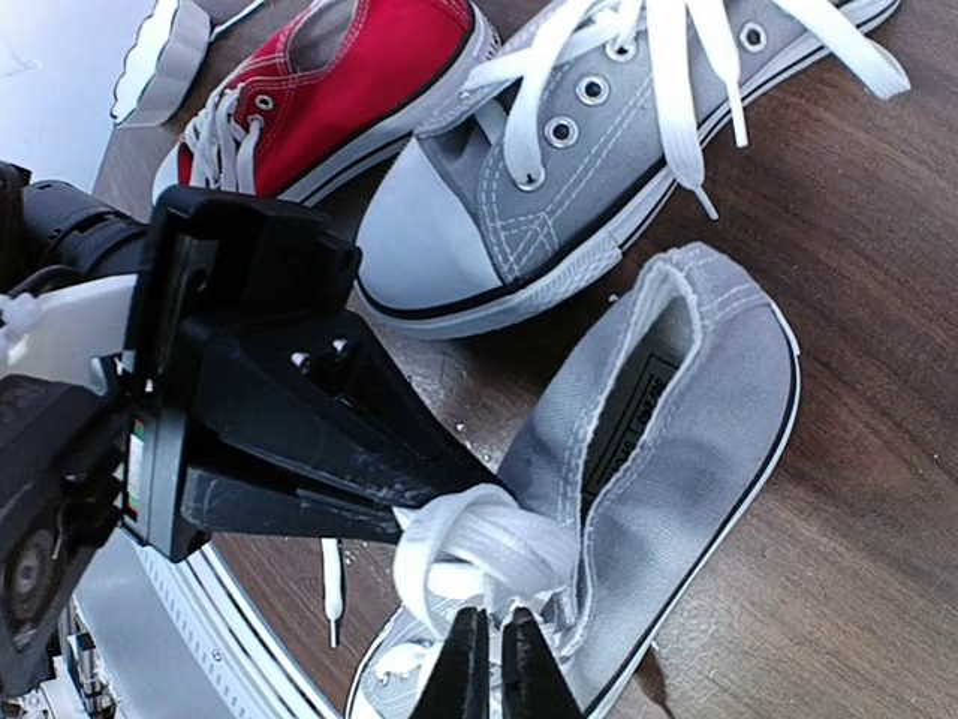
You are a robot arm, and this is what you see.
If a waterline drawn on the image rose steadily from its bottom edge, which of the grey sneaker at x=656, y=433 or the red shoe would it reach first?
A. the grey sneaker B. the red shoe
A. the grey sneaker
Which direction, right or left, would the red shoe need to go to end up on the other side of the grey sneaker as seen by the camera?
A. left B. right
B. right
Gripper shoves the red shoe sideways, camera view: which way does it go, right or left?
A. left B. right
A. left
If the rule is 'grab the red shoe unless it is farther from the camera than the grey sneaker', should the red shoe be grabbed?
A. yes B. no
B. no
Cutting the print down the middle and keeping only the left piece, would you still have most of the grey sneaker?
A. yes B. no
B. no
